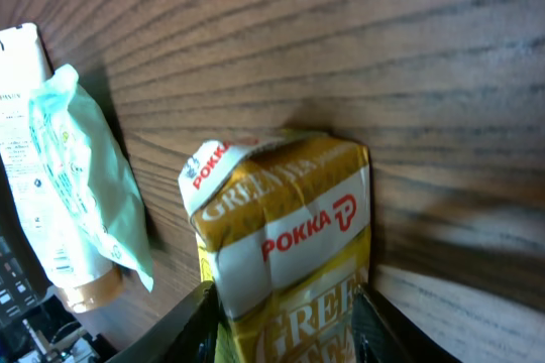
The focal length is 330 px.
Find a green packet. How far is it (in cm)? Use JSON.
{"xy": [87, 166], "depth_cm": 17.8}
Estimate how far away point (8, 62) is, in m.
0.220
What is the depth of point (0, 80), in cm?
22.5
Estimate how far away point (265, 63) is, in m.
0.103
